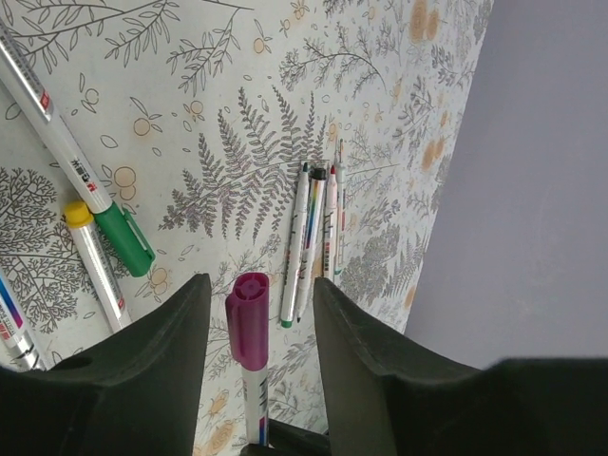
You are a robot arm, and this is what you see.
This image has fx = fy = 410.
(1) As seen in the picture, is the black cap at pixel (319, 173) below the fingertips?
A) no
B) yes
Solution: A) no
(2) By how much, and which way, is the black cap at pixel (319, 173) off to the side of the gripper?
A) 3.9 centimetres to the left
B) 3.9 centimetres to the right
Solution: B) 3.9 centimetres to the right
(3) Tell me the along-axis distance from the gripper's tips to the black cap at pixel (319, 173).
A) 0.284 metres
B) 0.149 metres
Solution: B) 0.149 metres
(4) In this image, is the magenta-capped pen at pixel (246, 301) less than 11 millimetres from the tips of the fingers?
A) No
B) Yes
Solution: A) No
